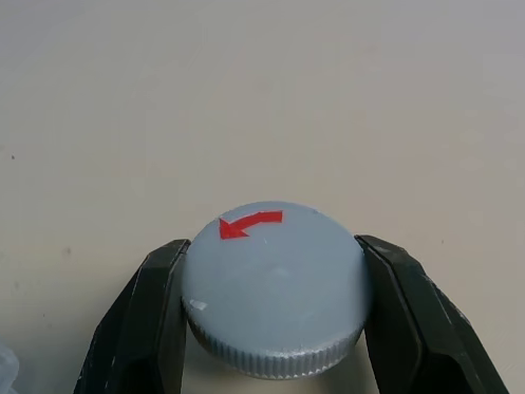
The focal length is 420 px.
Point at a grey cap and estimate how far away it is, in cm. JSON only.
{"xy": [278, 286], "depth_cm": 10.4}
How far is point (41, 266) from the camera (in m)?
0.160
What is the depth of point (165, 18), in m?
0.304
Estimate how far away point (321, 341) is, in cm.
9.4
